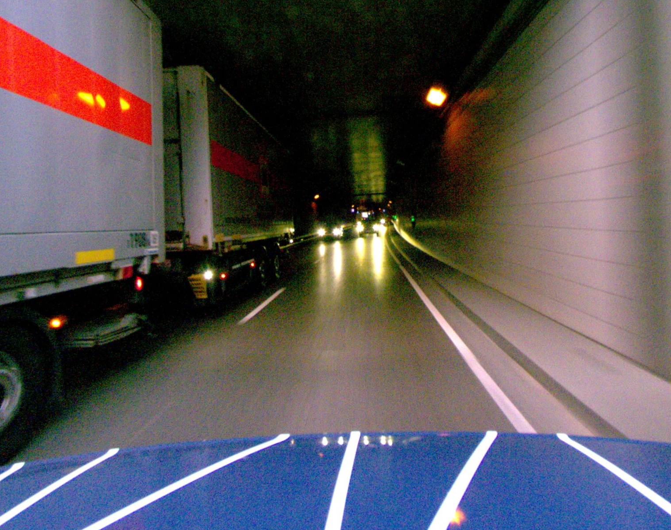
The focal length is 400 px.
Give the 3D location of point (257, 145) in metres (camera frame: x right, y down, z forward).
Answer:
(-1.77, -2.73, 9.12)

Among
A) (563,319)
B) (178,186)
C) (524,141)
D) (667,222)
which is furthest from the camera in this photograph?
(178,186)

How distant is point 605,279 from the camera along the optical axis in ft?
12.6

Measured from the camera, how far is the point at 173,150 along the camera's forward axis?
19.8 feet

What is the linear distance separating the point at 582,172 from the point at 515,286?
8.83 feet

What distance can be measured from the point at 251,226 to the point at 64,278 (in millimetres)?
5302

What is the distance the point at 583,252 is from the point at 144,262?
15.3 feet

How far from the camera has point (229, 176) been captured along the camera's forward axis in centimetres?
715

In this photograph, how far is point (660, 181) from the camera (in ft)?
9.64

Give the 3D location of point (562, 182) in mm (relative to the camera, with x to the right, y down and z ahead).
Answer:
(2622, -944, 4448)

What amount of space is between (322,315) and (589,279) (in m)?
4.41

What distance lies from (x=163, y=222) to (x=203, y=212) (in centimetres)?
59

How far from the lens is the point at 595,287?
4018 mm

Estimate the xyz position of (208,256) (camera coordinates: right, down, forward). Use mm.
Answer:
(-1891, -140, 6173)

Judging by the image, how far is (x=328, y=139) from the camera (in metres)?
14.5

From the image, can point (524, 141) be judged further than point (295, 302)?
No

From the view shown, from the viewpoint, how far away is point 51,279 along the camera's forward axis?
3081 mm

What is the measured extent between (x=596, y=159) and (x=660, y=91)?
975mm

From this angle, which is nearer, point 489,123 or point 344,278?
point 489,123

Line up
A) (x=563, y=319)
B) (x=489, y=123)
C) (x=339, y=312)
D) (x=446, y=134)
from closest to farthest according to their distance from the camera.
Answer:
(x=563, y=319)
(x=489, y=123)
(x=339, y=312)
(x=446, y=134)

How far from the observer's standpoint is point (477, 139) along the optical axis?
24.3 ft

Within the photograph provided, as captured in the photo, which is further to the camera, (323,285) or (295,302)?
(323,285)

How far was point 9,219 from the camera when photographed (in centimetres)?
269
